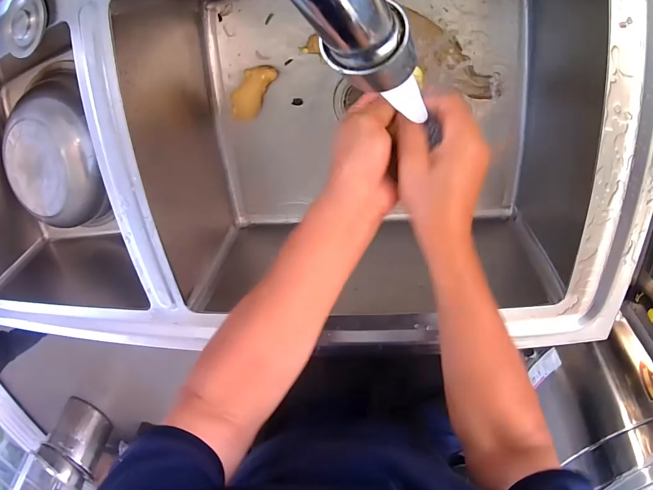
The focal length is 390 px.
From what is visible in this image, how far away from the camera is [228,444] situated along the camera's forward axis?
0.940 ft

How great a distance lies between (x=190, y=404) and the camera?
0.293 meters

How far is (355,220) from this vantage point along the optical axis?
1.074 ft

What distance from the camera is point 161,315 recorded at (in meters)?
0.528

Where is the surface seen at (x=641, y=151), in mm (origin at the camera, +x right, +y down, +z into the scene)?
(331, -102, 300)

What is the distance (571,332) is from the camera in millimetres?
420

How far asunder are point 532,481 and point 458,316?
0.163 meters

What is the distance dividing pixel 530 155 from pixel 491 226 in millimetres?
146

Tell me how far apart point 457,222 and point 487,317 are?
0.294 feet

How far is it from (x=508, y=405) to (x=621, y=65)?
34.9cm

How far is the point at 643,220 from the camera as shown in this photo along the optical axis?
0.332 m

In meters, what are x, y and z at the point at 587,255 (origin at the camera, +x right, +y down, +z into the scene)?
(0.302, 0.012, 0.376)

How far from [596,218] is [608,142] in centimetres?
9.0

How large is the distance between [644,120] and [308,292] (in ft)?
1.250

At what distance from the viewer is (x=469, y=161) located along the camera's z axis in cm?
30.3

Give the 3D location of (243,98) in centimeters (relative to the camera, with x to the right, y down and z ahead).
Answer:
(-13.4, -22.8, 56.7)

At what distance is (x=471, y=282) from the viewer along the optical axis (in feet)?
1.038

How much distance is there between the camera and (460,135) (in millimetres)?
297
